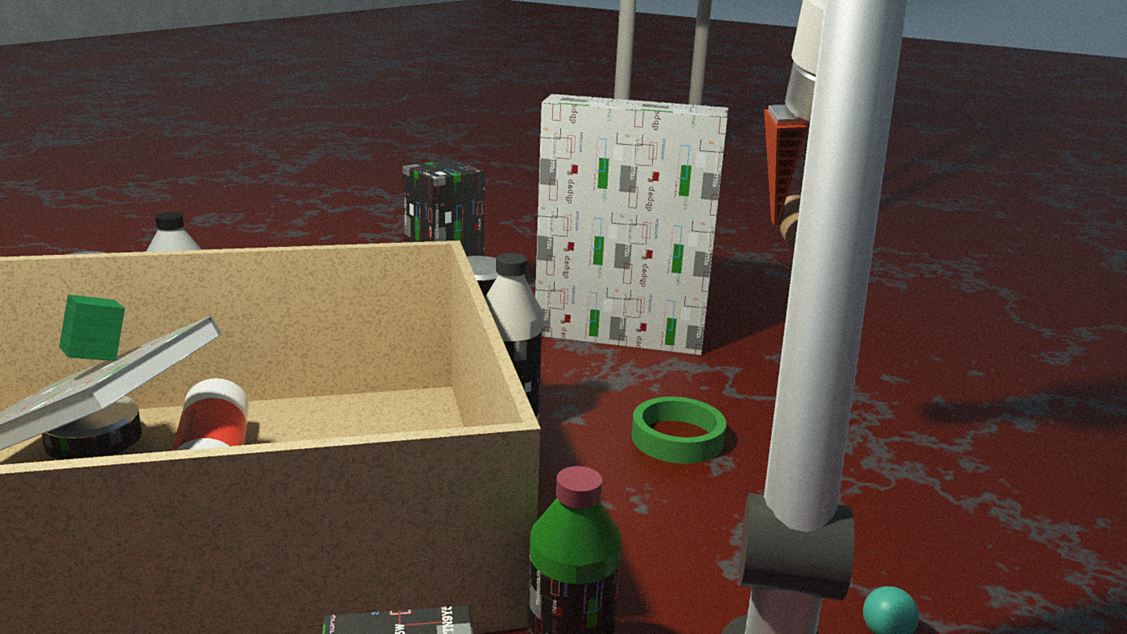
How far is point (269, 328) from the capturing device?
0.981 meters

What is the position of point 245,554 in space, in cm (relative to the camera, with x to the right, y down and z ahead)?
(-21.1, 15.8, 63.2)

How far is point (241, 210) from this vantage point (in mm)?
1628

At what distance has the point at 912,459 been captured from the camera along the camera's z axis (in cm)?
96.0

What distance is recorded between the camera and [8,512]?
581mm

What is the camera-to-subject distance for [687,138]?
1.070 meters

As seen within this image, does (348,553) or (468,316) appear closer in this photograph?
(348,553)

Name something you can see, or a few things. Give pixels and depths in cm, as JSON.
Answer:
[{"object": "can", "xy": [97, 434], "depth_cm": 87.4}, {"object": "box", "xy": [627, 220], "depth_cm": 111.9}]

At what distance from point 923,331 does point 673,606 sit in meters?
0.689

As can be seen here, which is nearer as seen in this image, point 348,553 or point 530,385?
point 348,553

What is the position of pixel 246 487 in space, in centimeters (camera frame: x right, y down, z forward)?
(-20.4, 10.9, 61.2)

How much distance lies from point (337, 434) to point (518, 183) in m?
0.998

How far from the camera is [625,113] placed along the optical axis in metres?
1.072

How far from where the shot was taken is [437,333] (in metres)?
1.028

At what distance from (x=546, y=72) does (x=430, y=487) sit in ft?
8.740

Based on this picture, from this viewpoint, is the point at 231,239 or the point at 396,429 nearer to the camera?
the point at 396,429

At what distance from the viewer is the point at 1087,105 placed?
2994mm

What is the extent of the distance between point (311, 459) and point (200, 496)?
0.072 metres
